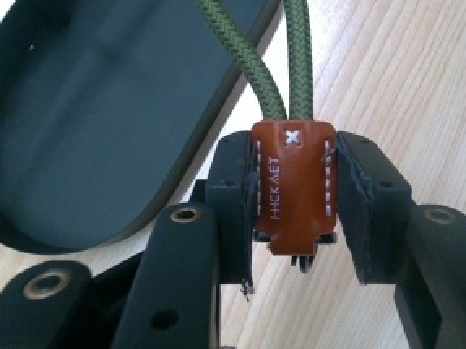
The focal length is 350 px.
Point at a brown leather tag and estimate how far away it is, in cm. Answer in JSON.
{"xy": [293, 145], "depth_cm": 9.8}
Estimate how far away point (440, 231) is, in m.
0.07
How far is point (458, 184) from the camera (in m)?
0.23
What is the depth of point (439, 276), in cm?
6.2
